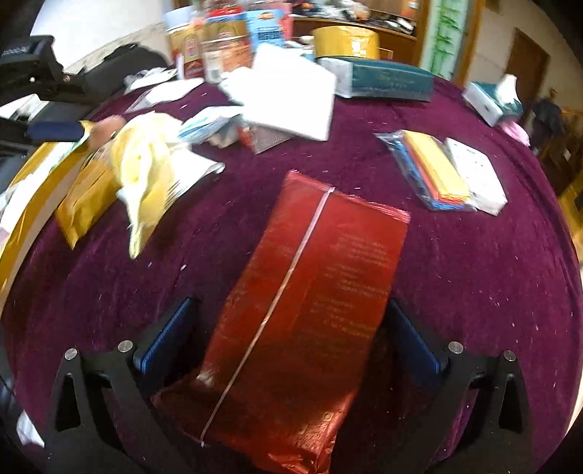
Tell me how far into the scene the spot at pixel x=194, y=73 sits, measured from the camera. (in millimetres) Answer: Its depth is about 321mm.
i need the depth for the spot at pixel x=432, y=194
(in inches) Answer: 5.3in.
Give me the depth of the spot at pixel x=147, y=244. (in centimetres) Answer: The camera is 13.0cm from the spot at pixel x=147, y=244.
